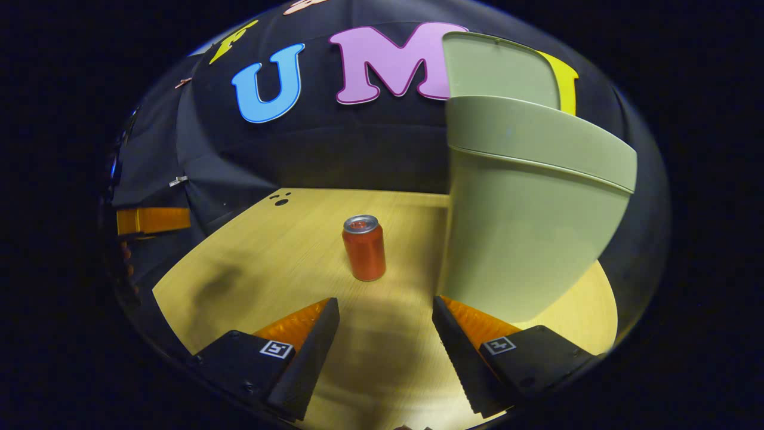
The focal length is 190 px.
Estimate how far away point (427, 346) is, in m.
0.204
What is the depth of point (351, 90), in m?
0.406
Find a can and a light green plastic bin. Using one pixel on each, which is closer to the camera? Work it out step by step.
Can: pixel (362, 229), depth ≈ 28.9 cm
Light green plastic bin: pixel (526, 242), depth ≈ 12.3 cm
Depths: 12.3 < 28.9
Answer: light green plastic bin
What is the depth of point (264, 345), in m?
0.060
